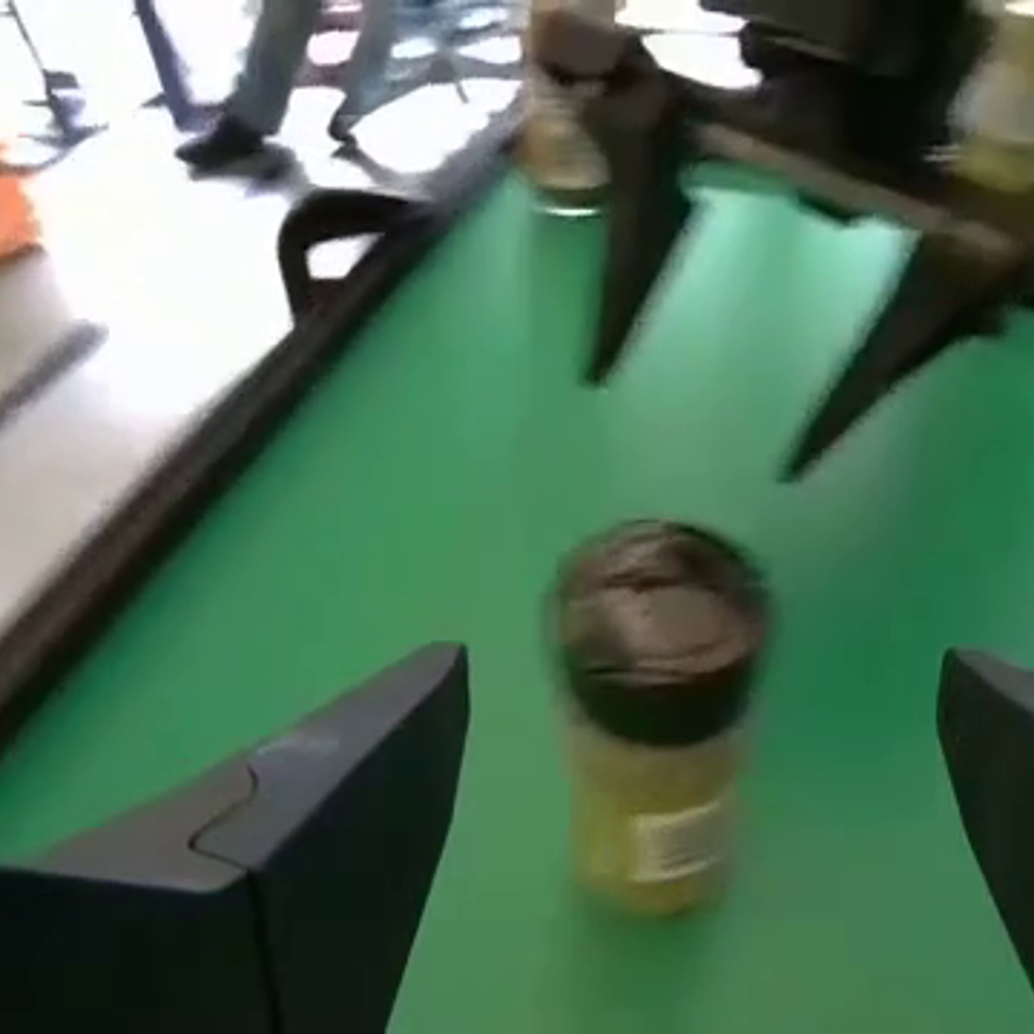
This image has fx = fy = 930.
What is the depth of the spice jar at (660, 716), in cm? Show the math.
Physical size ≈ 3.5 cm
Edge pixels: (564, 716), (742, 716)
Apparent size = 742 - 564 = 178 px
Depth = focal length * physical size / apparent size = 930 * 3.5 / 178 = 18.3 cm
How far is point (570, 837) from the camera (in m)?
0.254
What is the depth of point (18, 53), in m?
2.410
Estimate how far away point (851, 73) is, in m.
0.242
